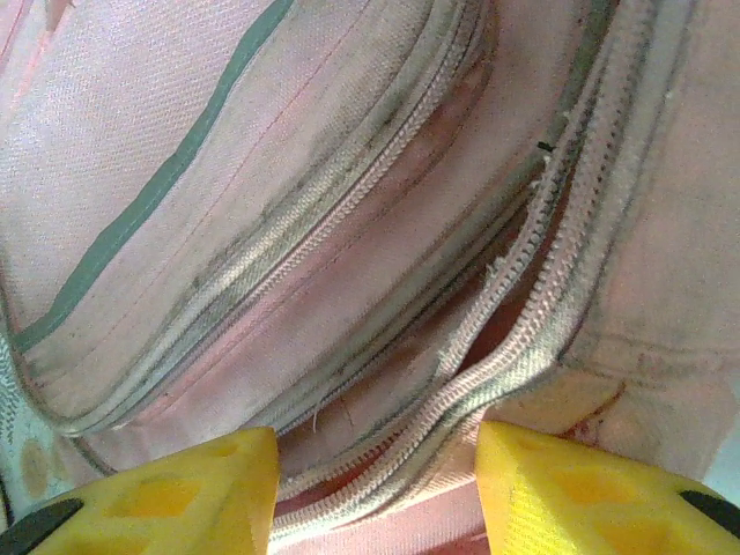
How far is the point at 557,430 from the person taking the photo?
83 mm

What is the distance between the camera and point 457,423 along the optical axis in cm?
8.6

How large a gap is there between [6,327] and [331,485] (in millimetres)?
170

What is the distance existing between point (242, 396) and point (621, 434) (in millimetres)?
96

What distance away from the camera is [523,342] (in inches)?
3.03

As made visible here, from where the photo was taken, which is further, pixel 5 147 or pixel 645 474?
pixel 5 147

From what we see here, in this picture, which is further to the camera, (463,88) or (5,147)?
(5,147)

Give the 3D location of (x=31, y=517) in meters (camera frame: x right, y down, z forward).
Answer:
(-0.046, 0.032, 0.060)

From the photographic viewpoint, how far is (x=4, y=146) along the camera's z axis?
7.22 inches

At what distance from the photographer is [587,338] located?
0.077 m

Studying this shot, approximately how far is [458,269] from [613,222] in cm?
3.3

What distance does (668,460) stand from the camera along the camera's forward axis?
0.075 m

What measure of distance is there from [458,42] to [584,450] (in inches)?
3.17

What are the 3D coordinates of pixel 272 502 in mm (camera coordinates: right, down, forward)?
(-20, 45, 89)

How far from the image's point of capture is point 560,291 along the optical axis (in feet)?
0.245

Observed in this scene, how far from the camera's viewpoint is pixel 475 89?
0.095 metres
